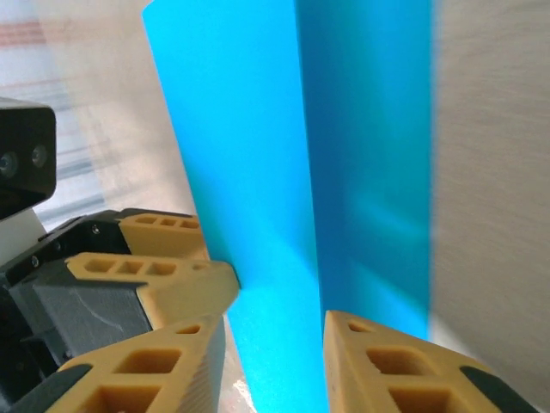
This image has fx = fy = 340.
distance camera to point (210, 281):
13.0 cm
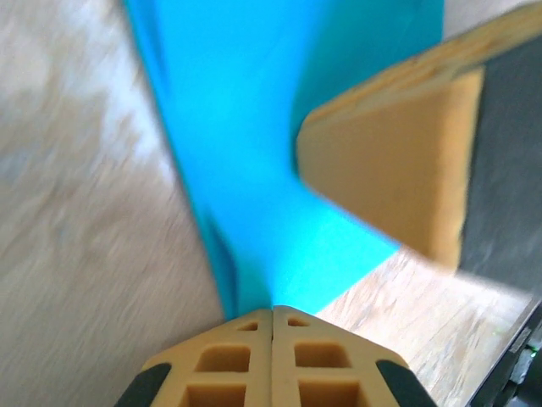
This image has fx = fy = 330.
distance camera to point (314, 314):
10.7 cm
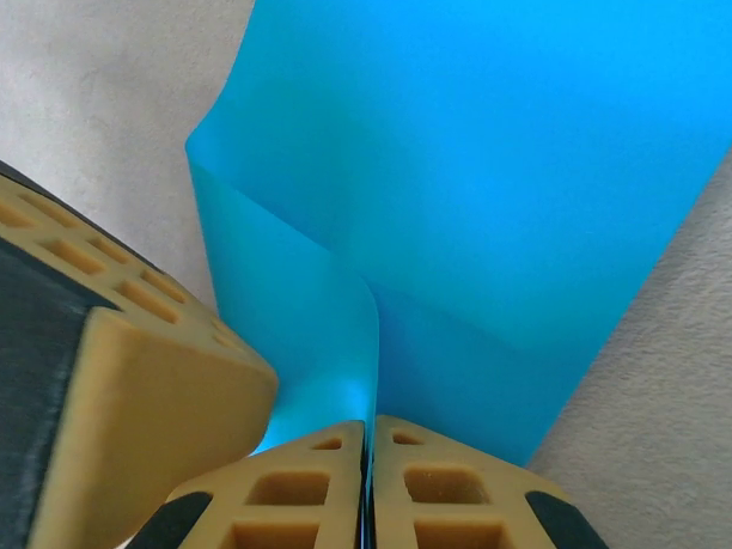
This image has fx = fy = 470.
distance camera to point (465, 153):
8.1 cm
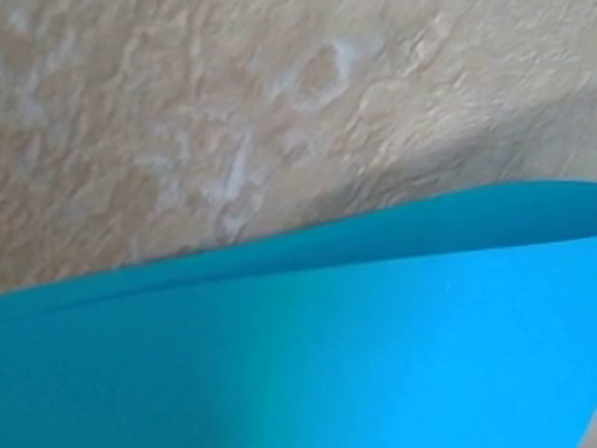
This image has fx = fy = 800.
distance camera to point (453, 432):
10.4 cm
